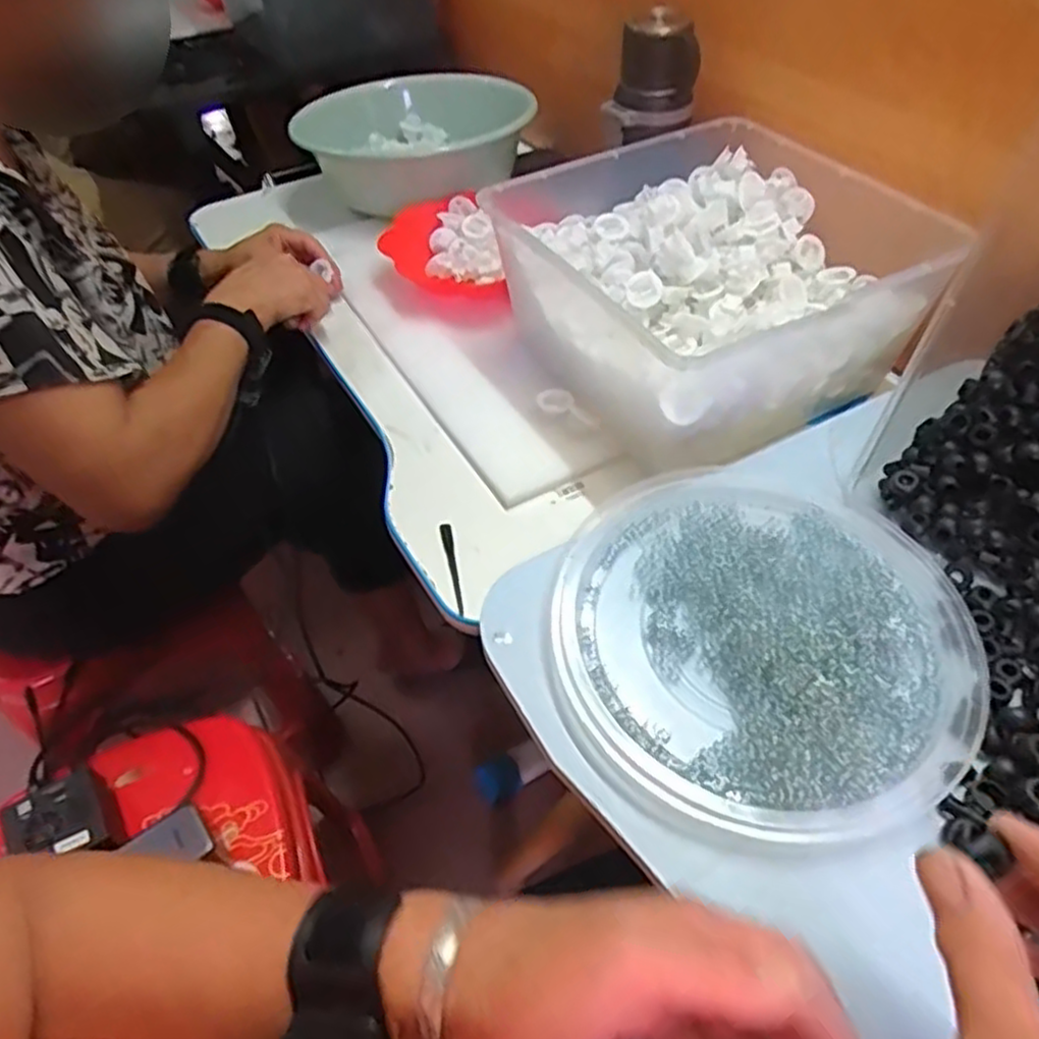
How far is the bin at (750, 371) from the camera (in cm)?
65.9
